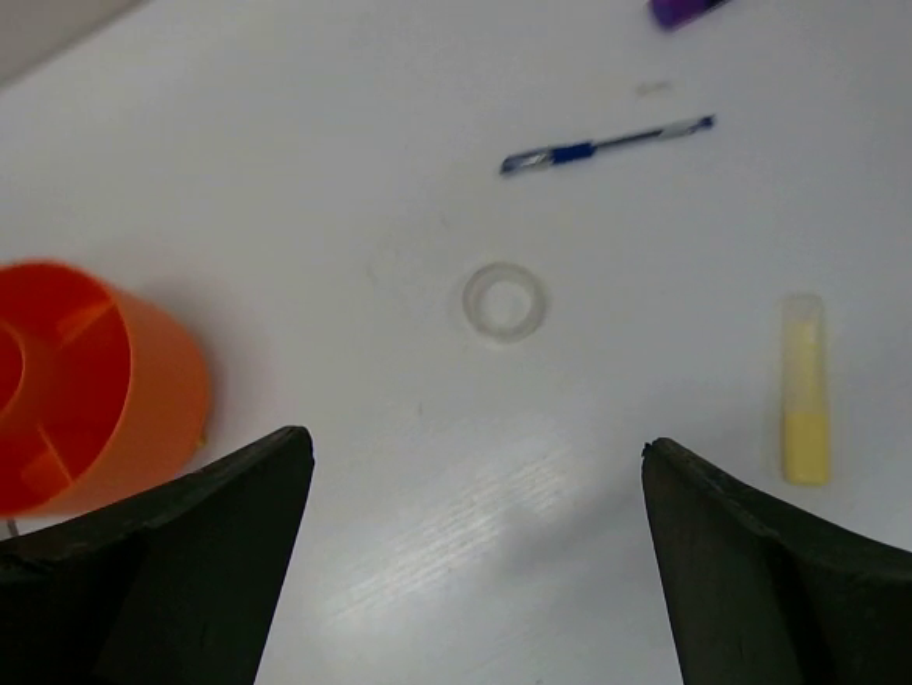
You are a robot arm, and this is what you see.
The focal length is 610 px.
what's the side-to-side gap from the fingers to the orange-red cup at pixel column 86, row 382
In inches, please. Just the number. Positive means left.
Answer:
9.3
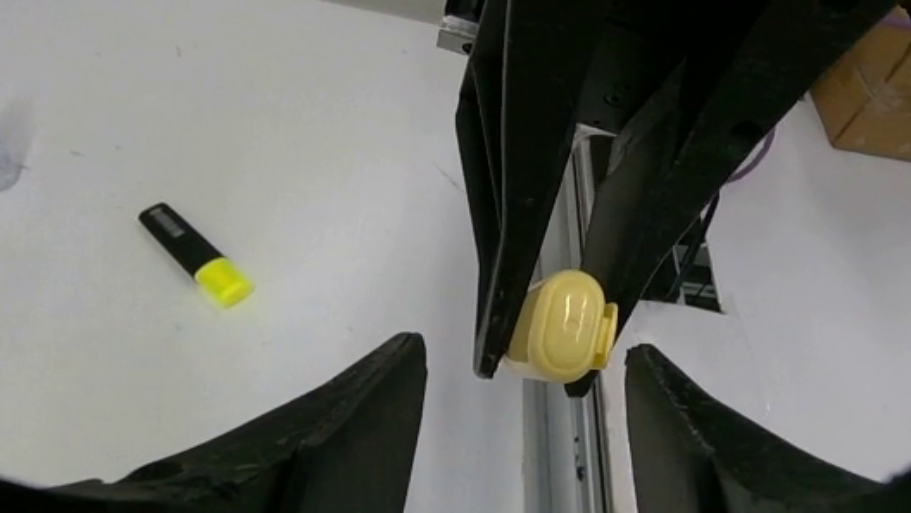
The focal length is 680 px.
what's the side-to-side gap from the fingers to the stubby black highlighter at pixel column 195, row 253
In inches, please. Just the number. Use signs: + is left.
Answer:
10.3
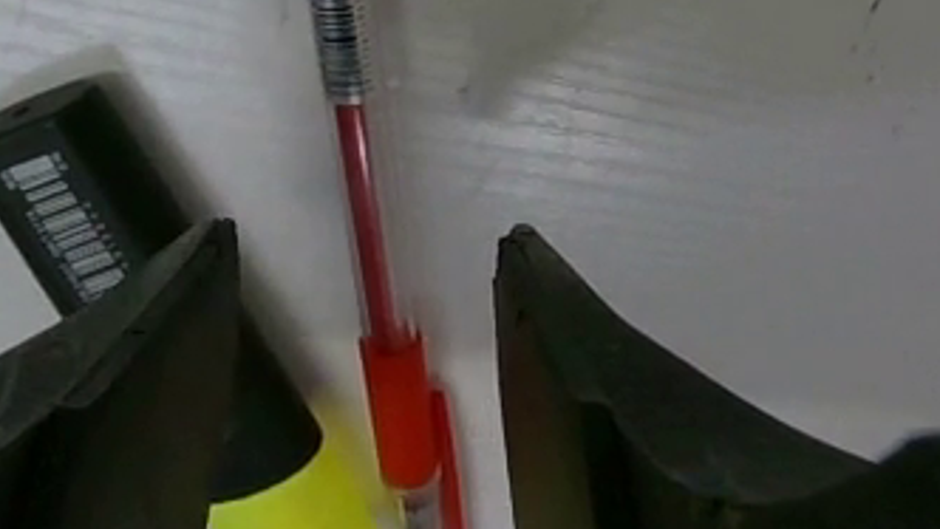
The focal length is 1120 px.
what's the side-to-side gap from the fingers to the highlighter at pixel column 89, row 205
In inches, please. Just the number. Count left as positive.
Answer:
1.6
